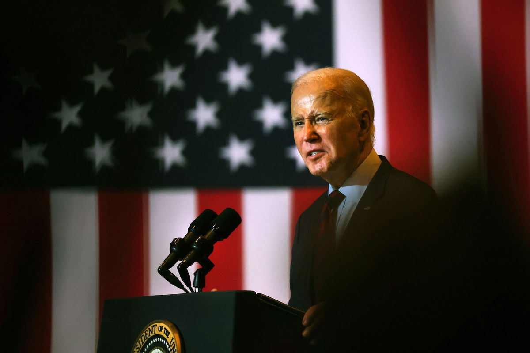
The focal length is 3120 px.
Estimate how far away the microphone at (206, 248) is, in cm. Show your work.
Edge pixels: (231, 208), (186, 286)
Physical size parallel to the image plane ≈ 19.2 cm
Apparent size = √((231 − 186)² + (286 − 208)²) = 90 px
Depth = focal length × physical size ÷ apparent size = 3120 × 19.2 ÷ 90 = 665.6 cm
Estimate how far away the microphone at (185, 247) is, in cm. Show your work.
Edge pixels: (210, 209), (185, 291)
Physical size parallel to the image plane ≈ 18.4 cm
Apparent size = √((210 − 185)² + (291 − 209)²) = 86 px
Depth = focal length × physical size ÷ apparent size = 3120 × 18.4 ÷ 86 = 667.5 cm
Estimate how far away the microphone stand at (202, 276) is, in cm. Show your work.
Edge pixels: (209, 259), (194, 291)
Physical size parallel to the image plane ≈ 7.6 cm
Apparent size = √((209 − 194)² + (291 − 259)²) = 35 px
Depth = focal length × physical size ÷ apparent size = 3120 × 7.6 ÷ 35 = 677.5 cm
